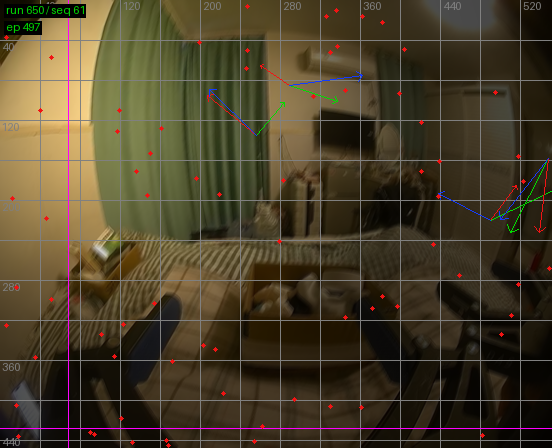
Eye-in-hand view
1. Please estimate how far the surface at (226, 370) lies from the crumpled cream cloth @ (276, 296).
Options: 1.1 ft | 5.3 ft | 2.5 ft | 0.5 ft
0.5 ft
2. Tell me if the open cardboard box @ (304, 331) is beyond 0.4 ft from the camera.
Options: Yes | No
Yes
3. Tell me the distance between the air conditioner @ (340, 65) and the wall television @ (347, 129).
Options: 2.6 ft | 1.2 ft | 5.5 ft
2.6 ft
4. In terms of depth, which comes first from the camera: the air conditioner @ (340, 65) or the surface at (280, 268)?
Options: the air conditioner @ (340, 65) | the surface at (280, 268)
the surface at (280, 268)
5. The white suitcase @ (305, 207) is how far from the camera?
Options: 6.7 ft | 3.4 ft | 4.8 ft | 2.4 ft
6.7 ft
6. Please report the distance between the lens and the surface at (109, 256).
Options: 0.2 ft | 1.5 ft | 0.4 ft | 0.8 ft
1.5 ft
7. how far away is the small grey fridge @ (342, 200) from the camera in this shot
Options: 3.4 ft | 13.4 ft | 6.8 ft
6.8 ft
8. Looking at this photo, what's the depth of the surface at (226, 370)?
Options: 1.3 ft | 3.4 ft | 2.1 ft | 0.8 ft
0.8 ft
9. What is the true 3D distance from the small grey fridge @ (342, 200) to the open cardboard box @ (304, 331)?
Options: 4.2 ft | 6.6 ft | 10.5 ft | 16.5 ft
6.6 ft
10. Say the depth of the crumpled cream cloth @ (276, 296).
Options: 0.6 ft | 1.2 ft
1.2 ft
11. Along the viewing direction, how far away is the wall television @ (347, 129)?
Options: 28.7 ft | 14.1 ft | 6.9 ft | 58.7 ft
6.9 ft
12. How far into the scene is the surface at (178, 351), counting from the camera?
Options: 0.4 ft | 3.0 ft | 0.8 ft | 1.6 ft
0.8 ft
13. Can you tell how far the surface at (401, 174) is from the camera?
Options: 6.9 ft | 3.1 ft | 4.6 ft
4.6 ft
